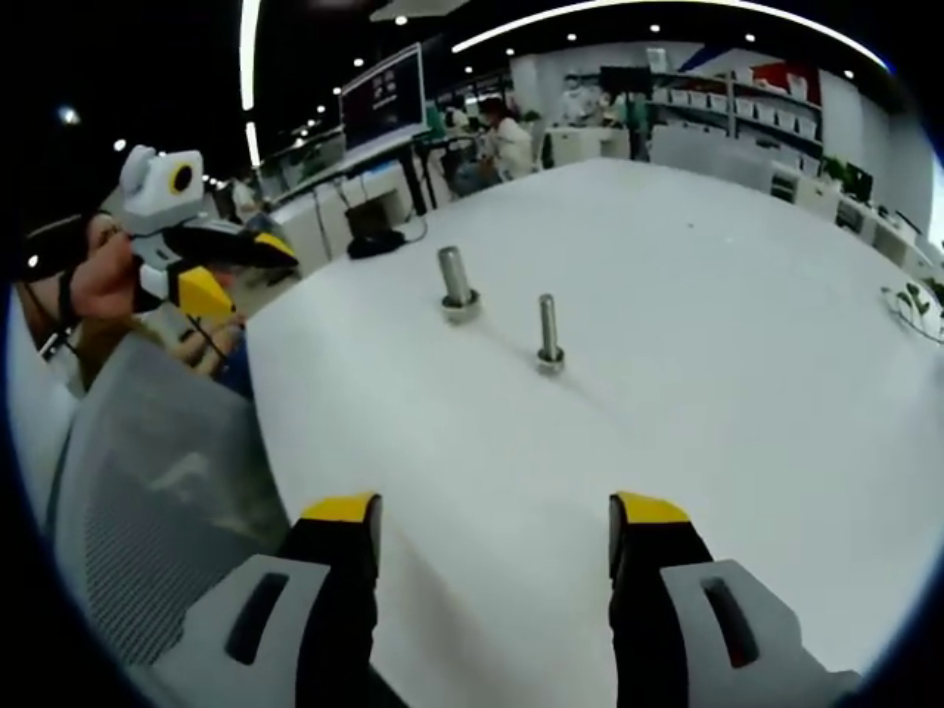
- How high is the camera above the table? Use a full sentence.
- The camera is 16.4 cm above the table.
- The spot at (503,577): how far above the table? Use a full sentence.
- The spot at (503,577) is 0.0 cm above the table.
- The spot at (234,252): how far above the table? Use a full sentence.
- Measured up from the table, the spot at (234,252) is at 14.1 cm.
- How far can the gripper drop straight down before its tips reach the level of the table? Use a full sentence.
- To bring its tips level with the table, the hand must descend 3.5 cm.
